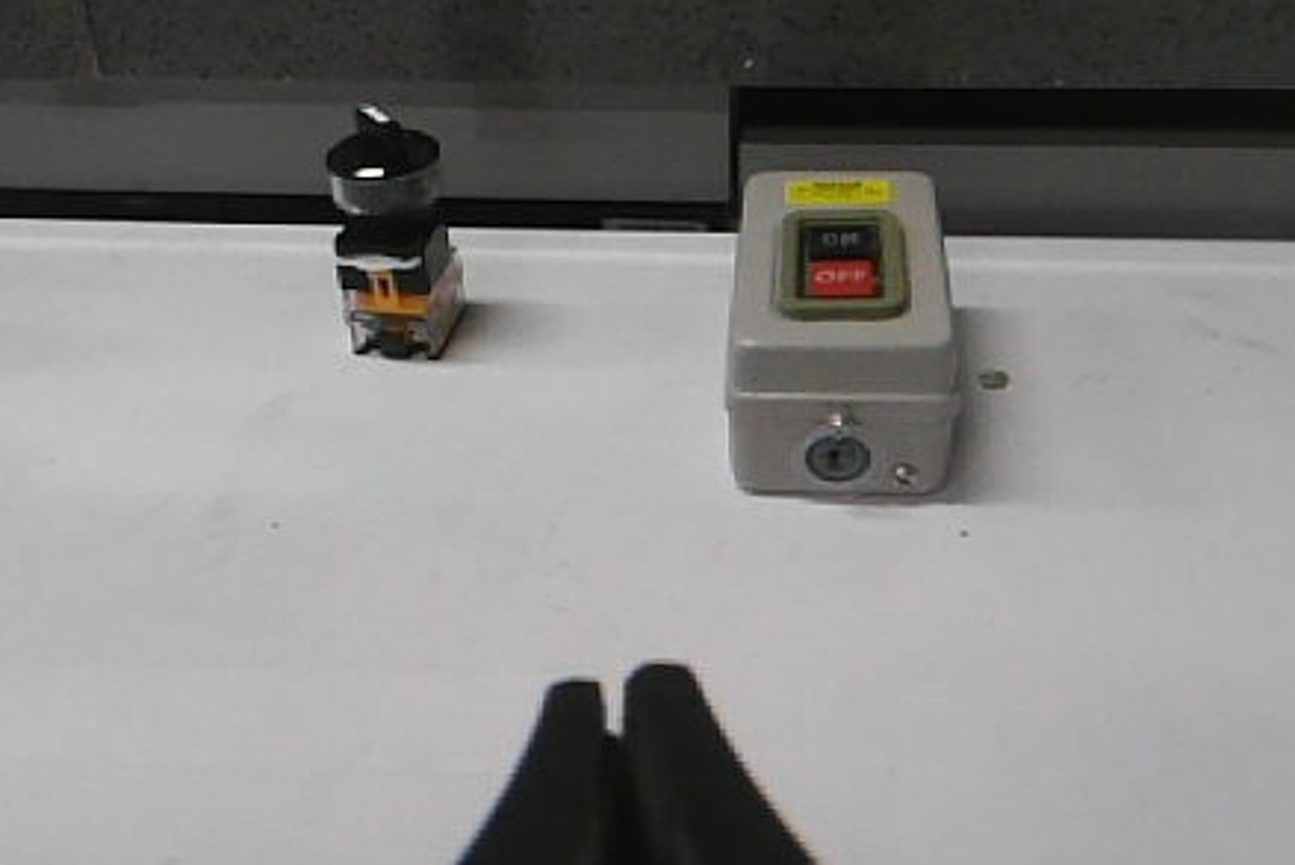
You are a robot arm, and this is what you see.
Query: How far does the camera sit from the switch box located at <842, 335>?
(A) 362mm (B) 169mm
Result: A
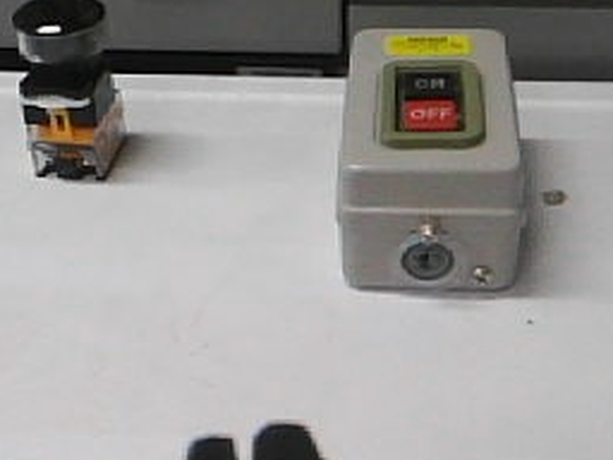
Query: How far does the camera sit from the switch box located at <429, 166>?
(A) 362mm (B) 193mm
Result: A
